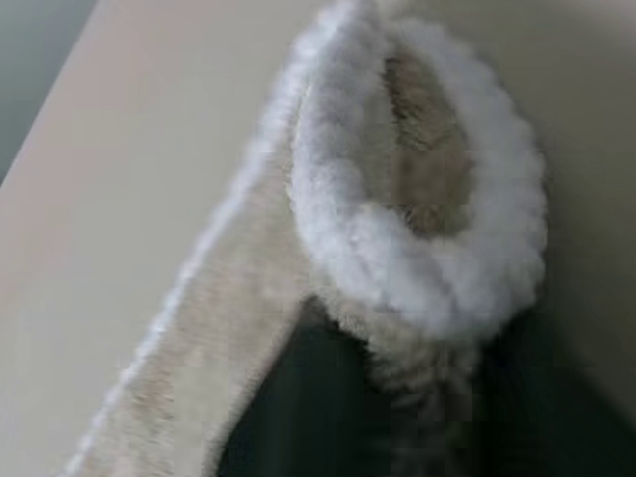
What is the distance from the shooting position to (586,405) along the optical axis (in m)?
0.06

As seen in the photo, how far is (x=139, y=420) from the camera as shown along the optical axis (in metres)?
0.17

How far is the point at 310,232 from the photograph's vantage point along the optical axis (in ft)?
0.25

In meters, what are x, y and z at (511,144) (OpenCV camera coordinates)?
(0.027, -0.013, 0.092)

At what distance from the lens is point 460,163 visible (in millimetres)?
91

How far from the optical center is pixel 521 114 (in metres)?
0.10

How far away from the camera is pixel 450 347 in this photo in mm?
67

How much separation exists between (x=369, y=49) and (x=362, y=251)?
0.05 m

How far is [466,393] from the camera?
0.227ft

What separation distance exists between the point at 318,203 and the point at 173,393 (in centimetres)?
9.3

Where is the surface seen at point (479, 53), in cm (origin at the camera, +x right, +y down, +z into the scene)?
(2.8, -3.2, 11.4)

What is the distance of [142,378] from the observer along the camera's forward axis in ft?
0.55

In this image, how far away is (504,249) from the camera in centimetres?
7.4

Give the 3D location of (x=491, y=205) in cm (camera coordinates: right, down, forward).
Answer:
(2.1, -0.4, 8.1)

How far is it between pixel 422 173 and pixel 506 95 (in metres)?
0.02

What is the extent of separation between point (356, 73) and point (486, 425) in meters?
0.06
